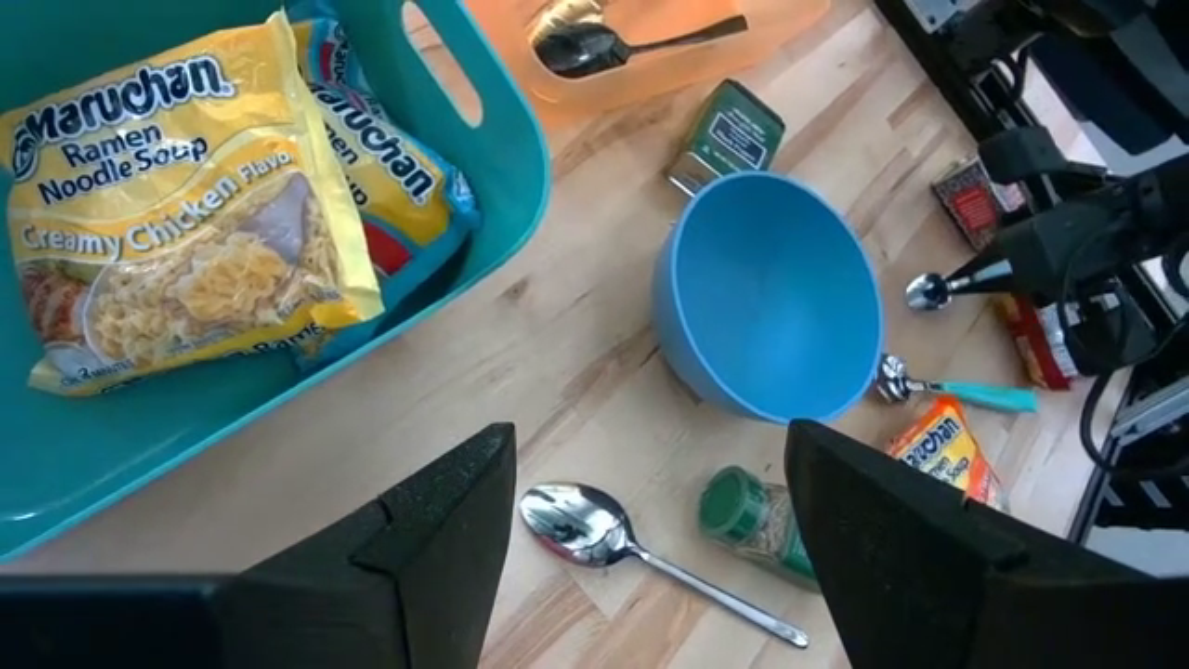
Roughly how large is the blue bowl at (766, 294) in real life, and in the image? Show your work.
Physical size: about 14.6 cm
Edges: (767, 173), (767, 419)
Apparent size = 419 - 173 = 246 px
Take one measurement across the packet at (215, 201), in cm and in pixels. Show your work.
Physical size: about 13.0 cm
Edges: (18, 265), (336, 163)
Apparent size = sqrt((336 - 18)^2 + (265 - 163)^2) = 334 px
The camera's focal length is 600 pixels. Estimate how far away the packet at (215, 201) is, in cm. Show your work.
Depth = focal length * physical size / apparent size = 600 * 13.0 / 334 = 23.4 cm
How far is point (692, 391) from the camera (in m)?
0.38
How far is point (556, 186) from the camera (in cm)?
38.0
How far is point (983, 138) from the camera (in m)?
0.58
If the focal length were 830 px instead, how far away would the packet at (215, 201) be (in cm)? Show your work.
Depth = focal length * physical size / apparent size = 830 * 13.0 / 334 = 32.3 cm
